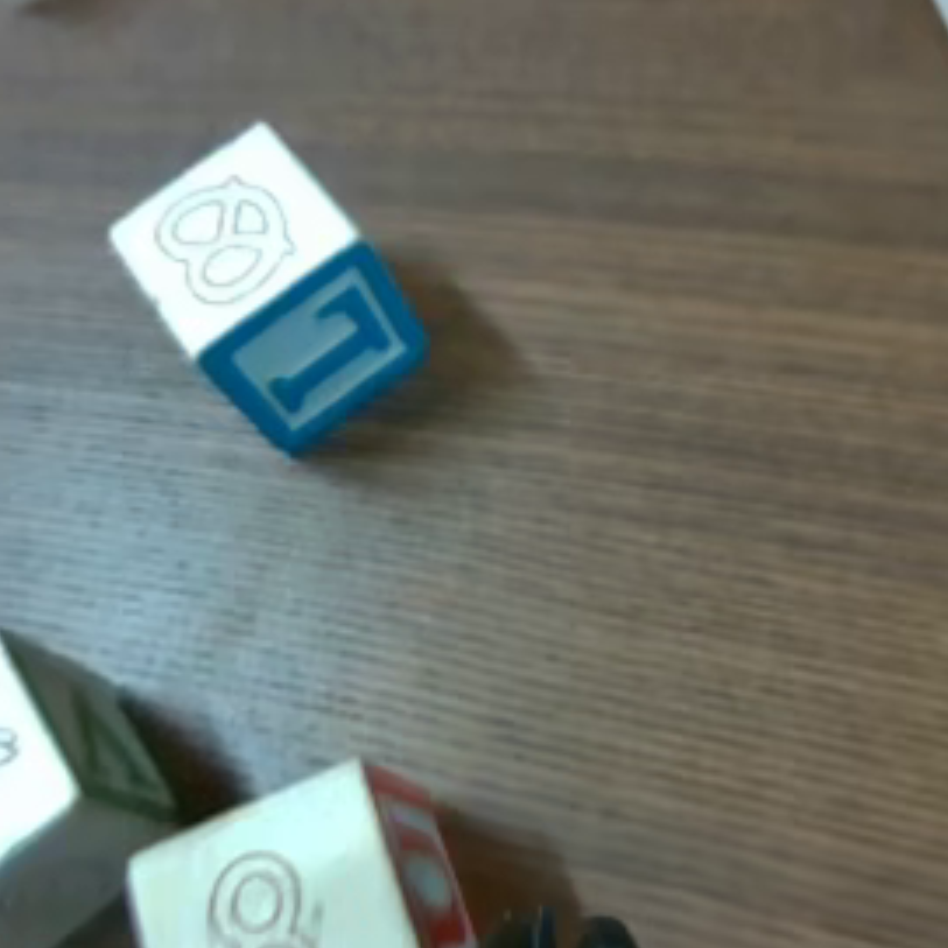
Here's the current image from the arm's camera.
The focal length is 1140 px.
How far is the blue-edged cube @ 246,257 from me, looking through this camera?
Approx. 6.3in
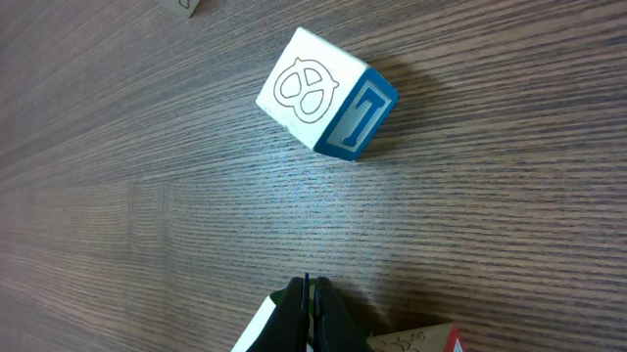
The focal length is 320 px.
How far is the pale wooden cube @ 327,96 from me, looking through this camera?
Approx. 3.7in
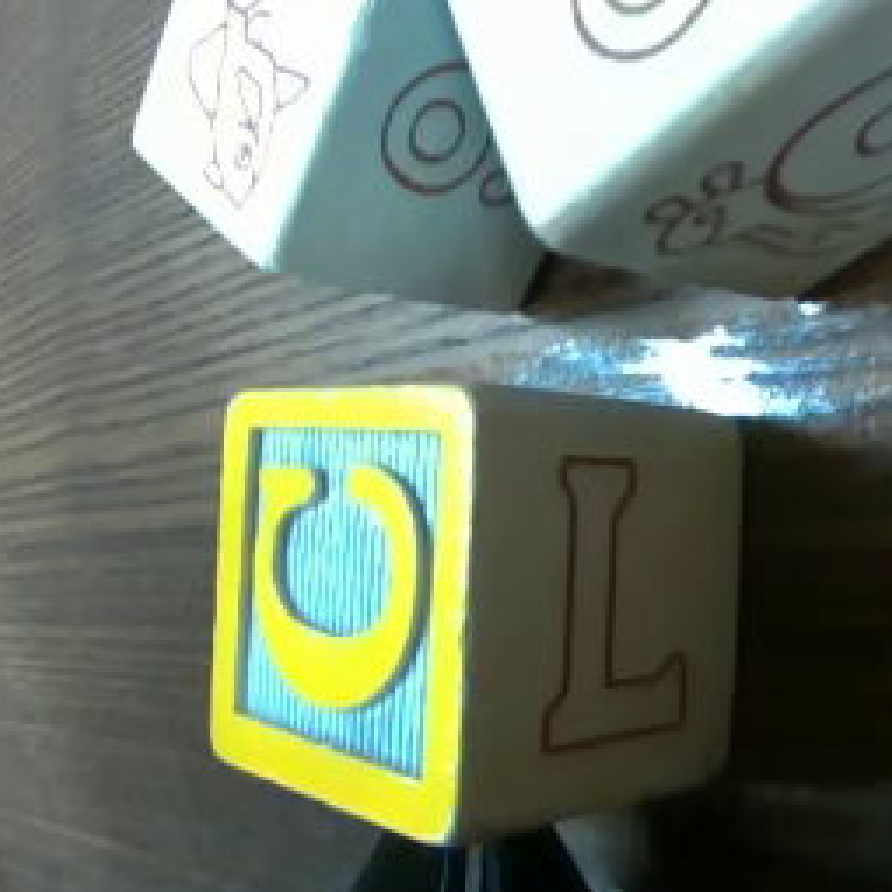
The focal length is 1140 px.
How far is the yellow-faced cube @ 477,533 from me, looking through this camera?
Approx. 2.7in
